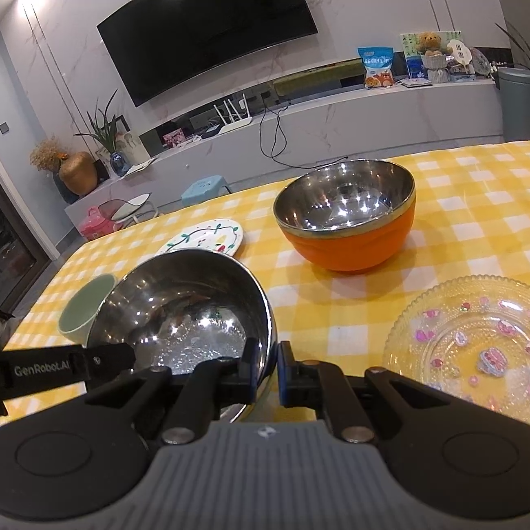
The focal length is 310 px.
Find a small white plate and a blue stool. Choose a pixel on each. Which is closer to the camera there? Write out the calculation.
Small white plate: pixel (217, 234), depth ≈ 40.8 cm
Blue stool: pixel (206, 188), depth ≈ 139.4 cm
Comparison: 40.8 < 139.4
Answer: small white plate
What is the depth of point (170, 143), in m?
1.871
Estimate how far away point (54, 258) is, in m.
2.163
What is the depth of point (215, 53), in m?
1.348
